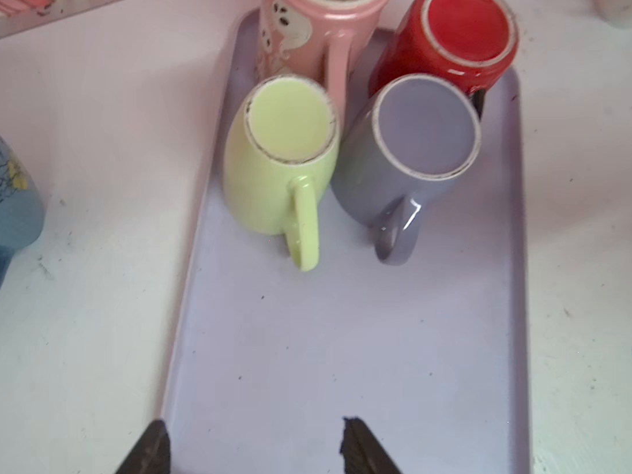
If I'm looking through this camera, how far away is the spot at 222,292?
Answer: About 29.7 cm.
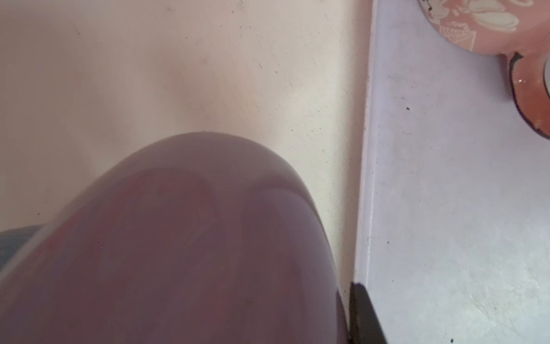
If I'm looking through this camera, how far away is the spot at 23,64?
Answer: About 20.7 cm.
